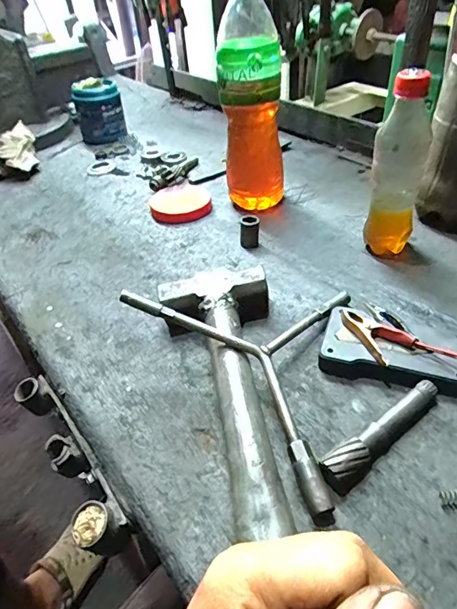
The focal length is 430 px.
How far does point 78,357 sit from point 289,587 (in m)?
0.328

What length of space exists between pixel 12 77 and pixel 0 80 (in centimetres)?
2.8

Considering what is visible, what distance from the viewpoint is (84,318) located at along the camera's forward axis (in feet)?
1.575

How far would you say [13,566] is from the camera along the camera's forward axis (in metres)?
1.084

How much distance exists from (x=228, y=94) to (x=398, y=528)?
48.1 cm

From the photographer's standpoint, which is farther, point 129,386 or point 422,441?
point 129,386

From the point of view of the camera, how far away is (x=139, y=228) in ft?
1.994

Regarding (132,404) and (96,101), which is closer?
(132,404)

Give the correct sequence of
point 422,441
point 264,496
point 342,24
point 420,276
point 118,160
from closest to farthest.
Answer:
point 264,496
point 422,441
point 420,276
point 118,160
point 342,24

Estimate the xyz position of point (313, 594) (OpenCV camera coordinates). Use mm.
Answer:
(30, 104, 153)

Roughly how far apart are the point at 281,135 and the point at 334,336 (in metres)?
0.551

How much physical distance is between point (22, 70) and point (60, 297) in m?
0.578

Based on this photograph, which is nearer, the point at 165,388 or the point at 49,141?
the point at 165,388

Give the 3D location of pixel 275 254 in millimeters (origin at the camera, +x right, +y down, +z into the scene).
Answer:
(58, -62, 528)

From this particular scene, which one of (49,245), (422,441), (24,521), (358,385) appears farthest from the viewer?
(24,521)

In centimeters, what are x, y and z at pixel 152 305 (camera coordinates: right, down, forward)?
(-6.5, 0.1, 36.8)

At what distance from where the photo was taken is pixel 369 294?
0.460 m

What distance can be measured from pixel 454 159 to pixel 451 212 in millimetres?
67

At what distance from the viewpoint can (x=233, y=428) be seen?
318mm

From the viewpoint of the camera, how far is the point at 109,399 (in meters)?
0.383

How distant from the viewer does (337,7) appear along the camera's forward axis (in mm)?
1035

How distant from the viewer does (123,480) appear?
1.067ft

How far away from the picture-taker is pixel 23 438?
1.369 metres
